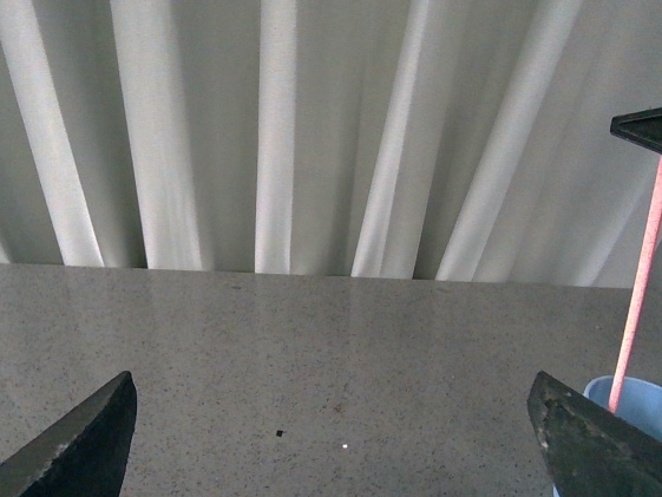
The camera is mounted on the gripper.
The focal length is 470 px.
Prompt: Is the tool tip left of the blue cup at (641, 407)?
1) No
2) Yes
Response: 2

Prompt: depth from camera for the chopstick at (638, 296)
1) 0.286 meters
2) 1.210 meters
3) 0.462 meters
4) 0.748 meters
Response: 1

Prompt: Which vertical way does the arm shift, in its camera's picture, to aim straight at the blue cup at (641, 407)?
1) up
2) down
Response: 2

Prompt: From the tips of the fingers, how far forward along the approach axis is the blue cup at (641, 407)?
1) 0.346 meters
2) 0.669 meters
3) 0.179 meters
4) 1.295 meters
Response: 3

Prompt: Does the chopstick at (638, 296) lie on the left-hand or right-hand side of the gripper?
1) right
2) left
Response: 1

